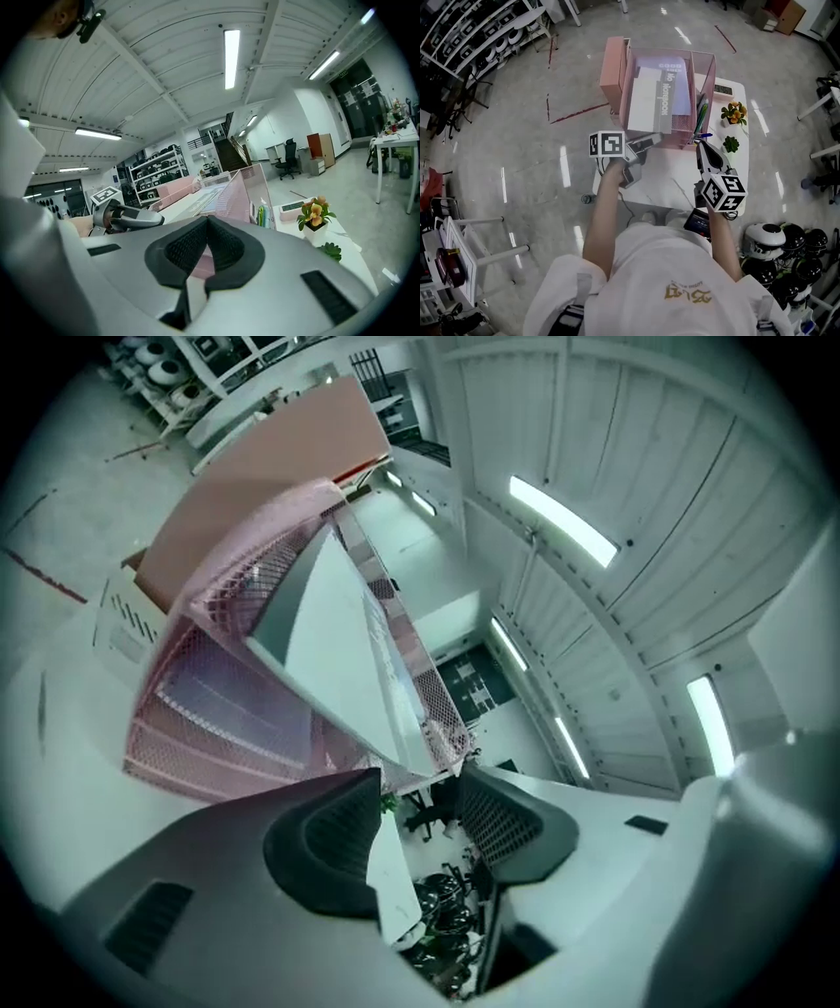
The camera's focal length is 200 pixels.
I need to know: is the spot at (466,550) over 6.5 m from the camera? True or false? False.
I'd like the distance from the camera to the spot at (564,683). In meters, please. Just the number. 2.96
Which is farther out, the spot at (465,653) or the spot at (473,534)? spot at (465,653)
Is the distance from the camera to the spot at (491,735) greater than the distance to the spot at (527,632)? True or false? True.
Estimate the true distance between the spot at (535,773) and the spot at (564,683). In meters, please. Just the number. 2.37
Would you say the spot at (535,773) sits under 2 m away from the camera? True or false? False.
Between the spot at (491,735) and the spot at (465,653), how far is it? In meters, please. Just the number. 2.05
